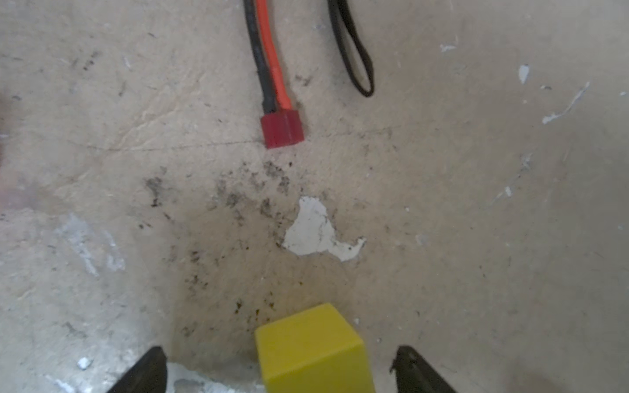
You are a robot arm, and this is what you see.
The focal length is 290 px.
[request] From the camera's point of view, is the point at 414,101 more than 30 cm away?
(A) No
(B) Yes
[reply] A
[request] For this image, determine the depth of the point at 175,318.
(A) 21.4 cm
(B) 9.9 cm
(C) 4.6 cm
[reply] B
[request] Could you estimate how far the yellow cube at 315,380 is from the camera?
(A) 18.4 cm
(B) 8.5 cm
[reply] B
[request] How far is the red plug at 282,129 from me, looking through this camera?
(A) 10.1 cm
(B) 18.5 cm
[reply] A
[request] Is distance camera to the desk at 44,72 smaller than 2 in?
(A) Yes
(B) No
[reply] B
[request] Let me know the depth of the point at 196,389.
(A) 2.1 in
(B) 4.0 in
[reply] B
